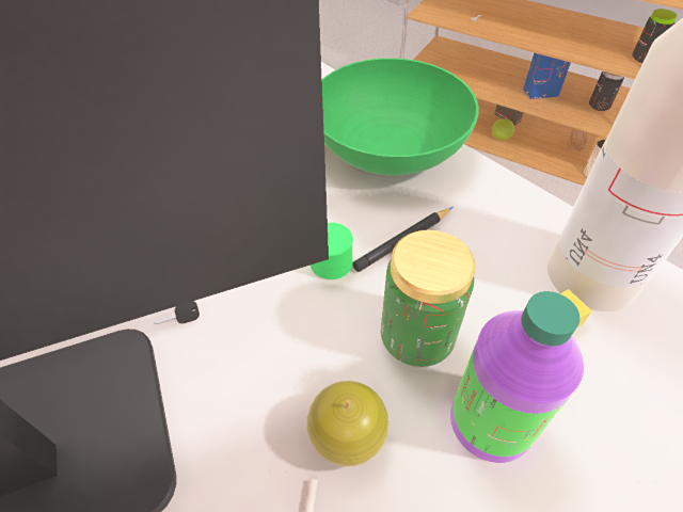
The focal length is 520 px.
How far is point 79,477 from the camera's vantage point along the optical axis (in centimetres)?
38.9

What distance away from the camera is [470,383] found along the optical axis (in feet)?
1.183

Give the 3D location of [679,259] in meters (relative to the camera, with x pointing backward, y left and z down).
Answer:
(-1.542, -1.011, 0.011)

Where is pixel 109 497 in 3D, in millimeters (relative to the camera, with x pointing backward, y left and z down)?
(-379, 171, 178)

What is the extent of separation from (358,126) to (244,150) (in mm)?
420

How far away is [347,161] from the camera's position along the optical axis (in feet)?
1.895

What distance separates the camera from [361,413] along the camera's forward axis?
0.371m

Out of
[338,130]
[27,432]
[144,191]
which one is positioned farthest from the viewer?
[338,130]

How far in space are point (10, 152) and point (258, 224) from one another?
13.2 centimetres

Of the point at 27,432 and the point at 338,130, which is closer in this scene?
the point at 27,432

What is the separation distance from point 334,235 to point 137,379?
0.718 feet

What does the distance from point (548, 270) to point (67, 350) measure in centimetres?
46.2

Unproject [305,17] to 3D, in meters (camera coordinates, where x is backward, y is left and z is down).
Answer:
(-0.229, 0.016, -0.106)

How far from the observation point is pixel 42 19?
191 millimetres

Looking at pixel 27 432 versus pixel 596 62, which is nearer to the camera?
pixel 27 432

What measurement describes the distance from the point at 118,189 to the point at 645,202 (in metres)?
0.364

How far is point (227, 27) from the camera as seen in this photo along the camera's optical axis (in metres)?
0.219

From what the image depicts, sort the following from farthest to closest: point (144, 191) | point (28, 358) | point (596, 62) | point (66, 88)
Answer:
point (596, 62) > point (28, 358) > point (144, 191) > point (66, 88)

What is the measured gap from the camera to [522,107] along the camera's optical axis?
168.7cm

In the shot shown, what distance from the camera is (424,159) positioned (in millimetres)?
546

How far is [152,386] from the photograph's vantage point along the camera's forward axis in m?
0.435

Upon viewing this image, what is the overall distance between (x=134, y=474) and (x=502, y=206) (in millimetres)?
447
